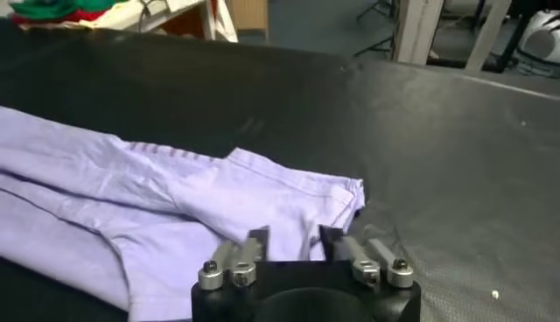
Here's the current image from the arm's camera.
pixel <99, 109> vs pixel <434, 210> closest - pixel <434, 210>
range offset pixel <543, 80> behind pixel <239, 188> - 159 mm
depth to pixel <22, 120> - 424 mm
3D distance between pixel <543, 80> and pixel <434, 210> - 365 mm
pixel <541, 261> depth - 258 mm
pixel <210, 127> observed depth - 421 mm
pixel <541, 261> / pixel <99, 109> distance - 602 mm
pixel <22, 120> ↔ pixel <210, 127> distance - 282 mm
